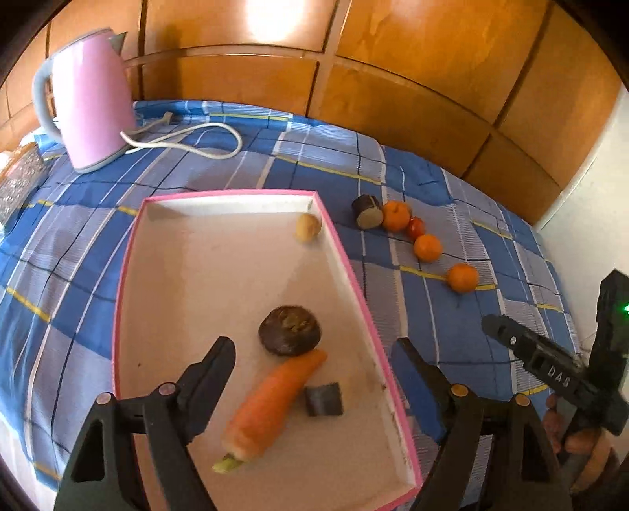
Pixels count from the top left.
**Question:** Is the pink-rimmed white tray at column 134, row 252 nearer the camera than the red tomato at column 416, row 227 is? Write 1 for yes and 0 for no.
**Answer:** 1

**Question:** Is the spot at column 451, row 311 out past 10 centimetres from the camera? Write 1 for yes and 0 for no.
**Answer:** 1

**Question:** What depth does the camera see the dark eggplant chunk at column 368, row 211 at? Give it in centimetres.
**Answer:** 26.0

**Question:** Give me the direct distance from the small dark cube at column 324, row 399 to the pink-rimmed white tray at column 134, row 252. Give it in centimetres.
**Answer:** 18.8

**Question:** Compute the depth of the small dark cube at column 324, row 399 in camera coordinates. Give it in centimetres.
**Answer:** 13.4

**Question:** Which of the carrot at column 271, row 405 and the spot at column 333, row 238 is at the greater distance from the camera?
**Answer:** spot at column 333, row 238

